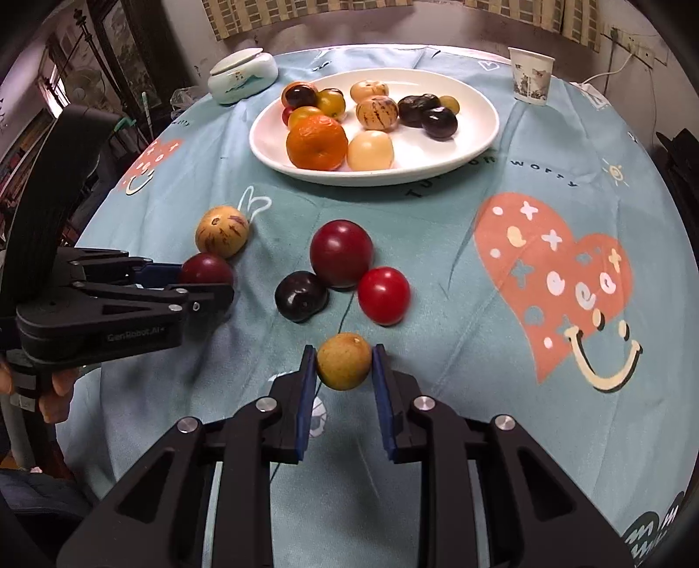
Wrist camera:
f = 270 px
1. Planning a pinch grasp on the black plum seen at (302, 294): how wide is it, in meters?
About 0.031 m.
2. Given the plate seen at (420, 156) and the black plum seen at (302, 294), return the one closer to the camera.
The black plum.
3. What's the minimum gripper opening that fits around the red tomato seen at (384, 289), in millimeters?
About 29 mm.
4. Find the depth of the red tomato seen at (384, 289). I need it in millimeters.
About 141 mm.
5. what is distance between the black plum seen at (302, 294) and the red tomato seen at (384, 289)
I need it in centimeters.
About 4.8 cm.
